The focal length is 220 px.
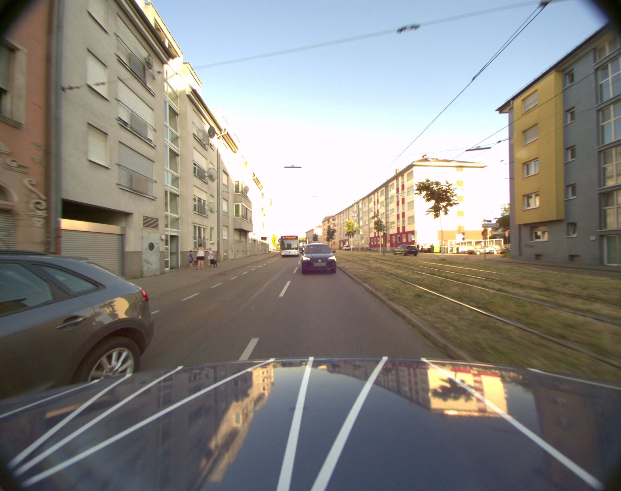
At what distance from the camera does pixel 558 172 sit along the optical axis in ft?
53.7

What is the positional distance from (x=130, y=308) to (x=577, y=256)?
24.8 m

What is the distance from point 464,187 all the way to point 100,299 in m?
49.5

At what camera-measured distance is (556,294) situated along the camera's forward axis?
6.14m

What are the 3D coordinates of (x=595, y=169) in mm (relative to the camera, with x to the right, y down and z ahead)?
(18942, -5240, 14568)

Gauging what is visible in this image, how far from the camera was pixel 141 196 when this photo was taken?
10.6 metres

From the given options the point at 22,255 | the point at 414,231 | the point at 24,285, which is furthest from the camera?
the point at 414,231

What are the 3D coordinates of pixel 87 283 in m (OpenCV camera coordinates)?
(-2.19, 0.35, 2.12)

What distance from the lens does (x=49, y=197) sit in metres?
6.69

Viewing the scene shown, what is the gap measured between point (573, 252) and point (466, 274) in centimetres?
1316

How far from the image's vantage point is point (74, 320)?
1857mm

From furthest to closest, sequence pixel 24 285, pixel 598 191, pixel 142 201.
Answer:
pixel 598 191, pixel 142 201, pixel 24 285

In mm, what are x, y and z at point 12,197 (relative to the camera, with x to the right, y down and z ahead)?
(-8073, -1343, 5879)

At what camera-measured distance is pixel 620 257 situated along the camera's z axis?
13595 mm

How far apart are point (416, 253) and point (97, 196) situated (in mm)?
28681

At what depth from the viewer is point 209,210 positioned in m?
16.8

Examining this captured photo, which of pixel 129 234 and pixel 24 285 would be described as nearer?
pixel 24 285

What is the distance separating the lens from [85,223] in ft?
32.3

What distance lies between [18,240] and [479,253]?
43.2 m

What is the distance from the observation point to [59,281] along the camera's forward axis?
1.93 metres

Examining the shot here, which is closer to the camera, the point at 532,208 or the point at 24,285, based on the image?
the point at 24,285

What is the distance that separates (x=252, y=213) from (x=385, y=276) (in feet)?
75.9

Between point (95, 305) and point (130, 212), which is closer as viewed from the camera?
point (95, 305)
